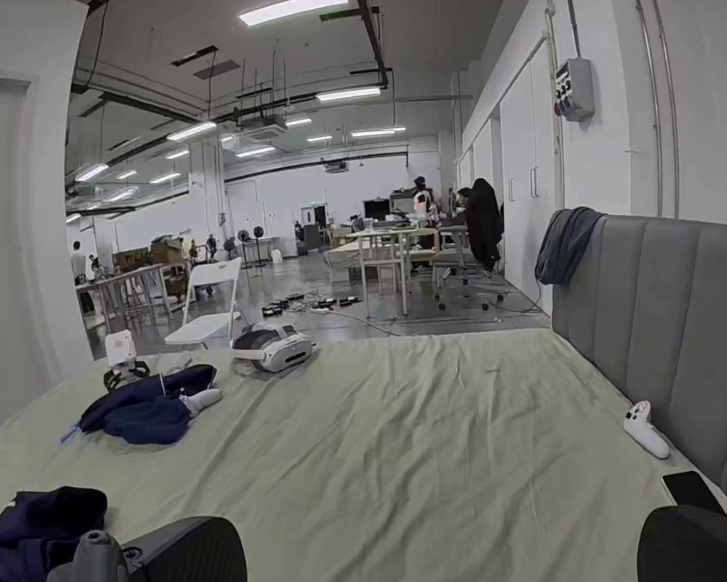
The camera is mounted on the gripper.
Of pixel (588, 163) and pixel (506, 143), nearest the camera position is pixel (588, 163).
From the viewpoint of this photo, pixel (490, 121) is 446 centimeters away.
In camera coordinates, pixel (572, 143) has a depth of 197 centimeters.
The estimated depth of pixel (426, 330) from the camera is 262 centimeters.
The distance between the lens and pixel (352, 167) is 618 centimeters.
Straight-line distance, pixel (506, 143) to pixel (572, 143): 193 centimeters.
